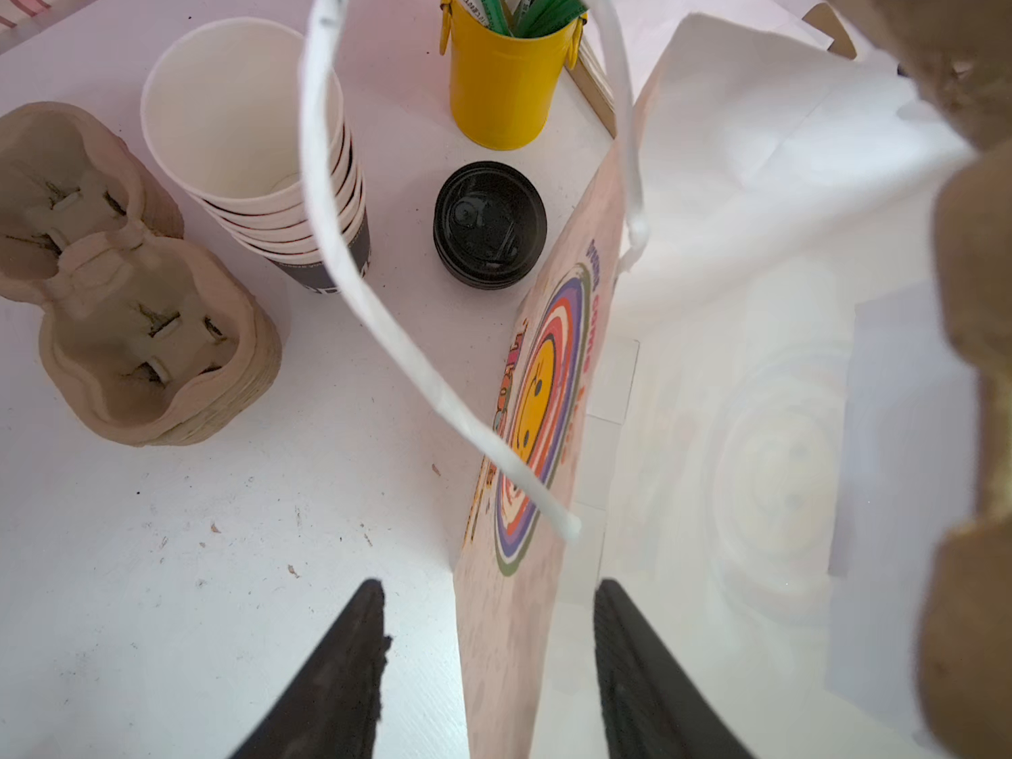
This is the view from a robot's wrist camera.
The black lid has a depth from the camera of 14.4 inches.
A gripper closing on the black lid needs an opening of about 3.5 inches.
